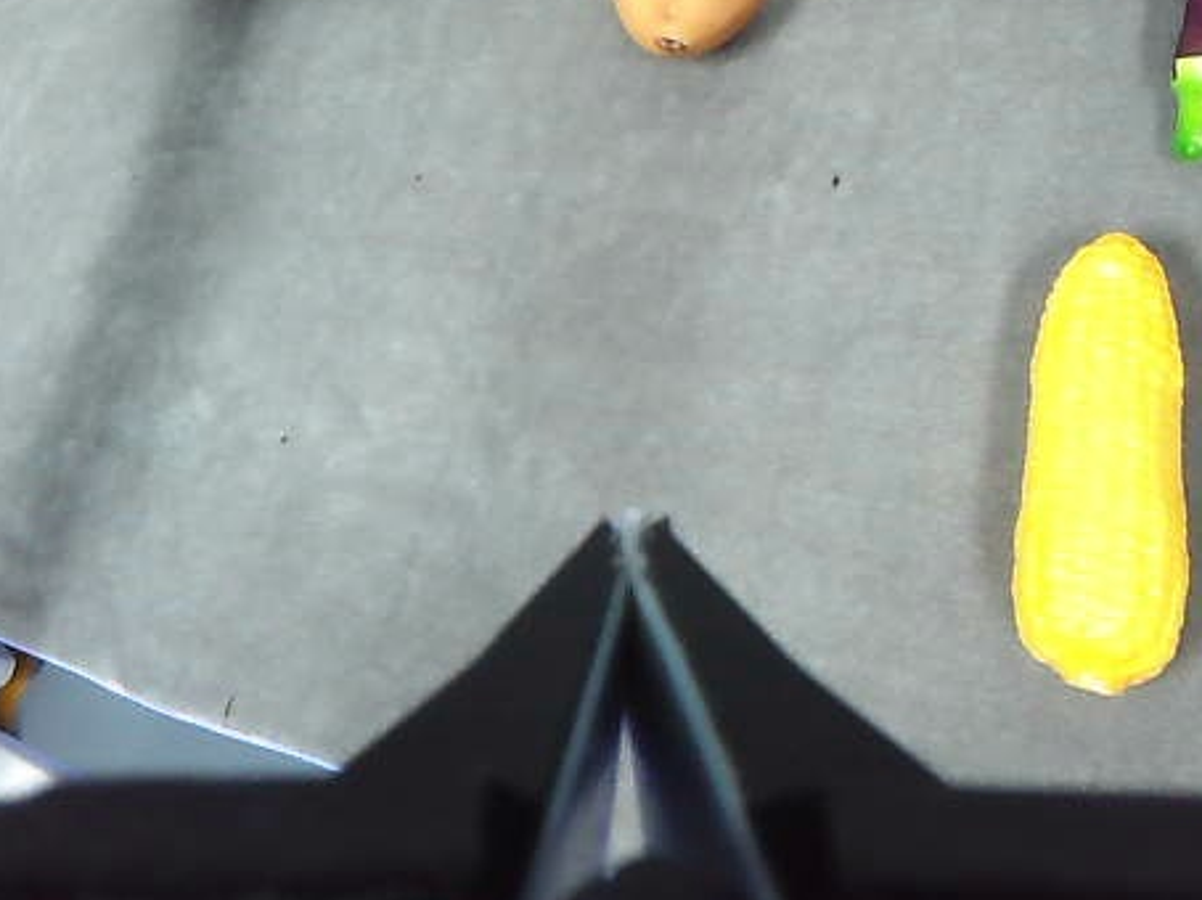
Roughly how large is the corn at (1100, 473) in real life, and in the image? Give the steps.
Real span ≈ 13.1 cm
Edges: (1100, 239), (1100, 692)
Apparent span = 692 - 239 = 453 px
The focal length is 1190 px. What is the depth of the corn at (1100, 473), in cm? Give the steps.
Distance = focal length × real span / apparent span = 1190 × 13.1 / 453 = 34.4 cm
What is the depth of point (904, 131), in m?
0.442
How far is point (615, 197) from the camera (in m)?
0.499
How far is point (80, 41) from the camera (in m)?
0.759
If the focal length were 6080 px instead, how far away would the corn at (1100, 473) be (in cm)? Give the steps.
Distance = focal length × real span / apparent span = 6080 × 13.1 / 453 = 175.8 cm
